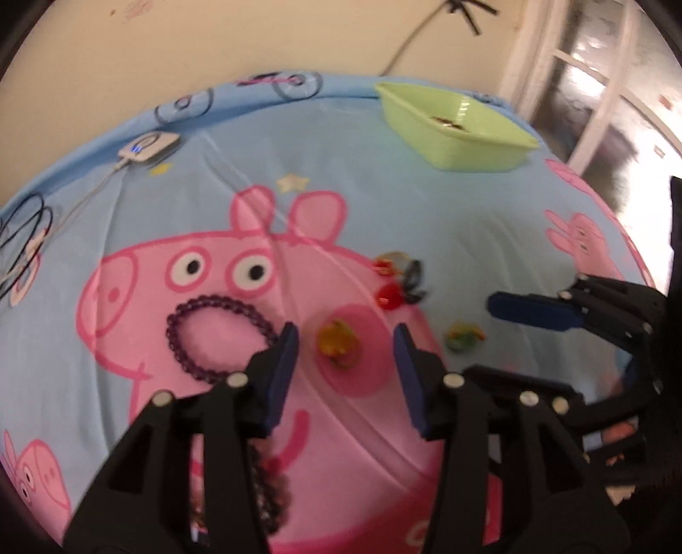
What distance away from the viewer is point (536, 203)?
0.235m

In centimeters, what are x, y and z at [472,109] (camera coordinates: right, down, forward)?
(19.5, -24.5, 30.6)

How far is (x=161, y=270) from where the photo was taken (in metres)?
0.143

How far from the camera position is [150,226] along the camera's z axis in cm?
16.4

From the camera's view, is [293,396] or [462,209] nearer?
[293,396]

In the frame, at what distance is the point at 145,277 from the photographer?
139mm

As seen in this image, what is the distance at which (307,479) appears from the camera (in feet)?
0.291

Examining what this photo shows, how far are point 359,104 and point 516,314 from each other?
34.9 cm

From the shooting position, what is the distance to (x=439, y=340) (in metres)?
0.135

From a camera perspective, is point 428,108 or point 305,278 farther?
point 428,108

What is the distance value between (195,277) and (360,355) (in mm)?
108

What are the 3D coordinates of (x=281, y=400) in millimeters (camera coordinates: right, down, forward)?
(-21, 44, 81)

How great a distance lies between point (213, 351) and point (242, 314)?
26 millimetres

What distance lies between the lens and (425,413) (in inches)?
2.64

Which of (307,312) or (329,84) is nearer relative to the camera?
(307,312)

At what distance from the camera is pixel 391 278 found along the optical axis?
15.7cm

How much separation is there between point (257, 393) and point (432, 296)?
11.5 centimetres

